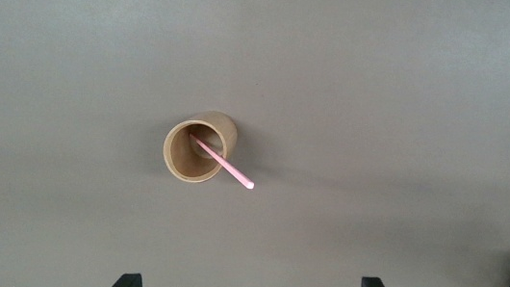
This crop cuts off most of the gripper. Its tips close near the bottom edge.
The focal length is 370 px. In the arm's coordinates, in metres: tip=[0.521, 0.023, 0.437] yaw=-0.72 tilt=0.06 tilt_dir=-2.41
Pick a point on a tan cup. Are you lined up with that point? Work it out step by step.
Tan cup: pixel (191, 164)
Spot straight below the gripper: (271, 139)
Offset right in the picture ~ -0.116 m
Offset up in the picture ~ -0.026 m
Picture right, in the arm's axes = (cos(yaw), sin(yaw)) = (cos(-0.72), sin(-0.72)) = (0.752, -0.659)
Picture up, in the arm's axes = (-sin(yaw), cos(yaw)) = (0.659, 0.752)
Move = offset right * picture right + offset up * picture up = -0.116 * (0.752, -0.659) + (-0.026) * (0.659, 0.752) = (-0.104, 0.057) m
Goal = tip + move = (0.521, 0.023) + (-0.104, 0.057) = (0.417, 0.080) m
Distance to move = sqrt((-0.104)**2 + 0.057**2) = 0.119 m
Lined up (within 0.02 m)? 0.119 >= 0.02, so no
